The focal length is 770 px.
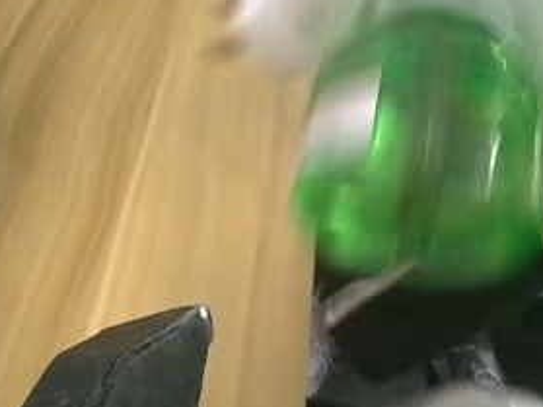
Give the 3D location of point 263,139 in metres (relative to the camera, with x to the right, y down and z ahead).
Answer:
(-0.003, -0.038, 0.472)

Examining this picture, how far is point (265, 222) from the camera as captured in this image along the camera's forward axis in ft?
1.41

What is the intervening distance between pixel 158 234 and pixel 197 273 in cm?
2.7

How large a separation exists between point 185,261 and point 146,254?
0.02 meters

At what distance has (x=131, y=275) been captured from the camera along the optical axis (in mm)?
367

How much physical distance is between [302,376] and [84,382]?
308mm

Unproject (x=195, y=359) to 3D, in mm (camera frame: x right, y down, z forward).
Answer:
(-9, 20, 100)

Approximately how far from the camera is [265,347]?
376 millimetres

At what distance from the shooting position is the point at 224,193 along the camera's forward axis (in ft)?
1.41

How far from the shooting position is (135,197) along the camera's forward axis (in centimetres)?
39.9

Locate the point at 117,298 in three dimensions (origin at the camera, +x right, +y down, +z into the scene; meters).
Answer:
(-0.067, 0.043, 0.356)

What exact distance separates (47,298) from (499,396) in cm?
22.4

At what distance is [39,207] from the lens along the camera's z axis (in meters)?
0.37

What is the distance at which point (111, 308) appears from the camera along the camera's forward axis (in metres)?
0.35

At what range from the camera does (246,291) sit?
1.286 feet

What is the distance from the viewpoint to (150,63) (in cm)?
47.1
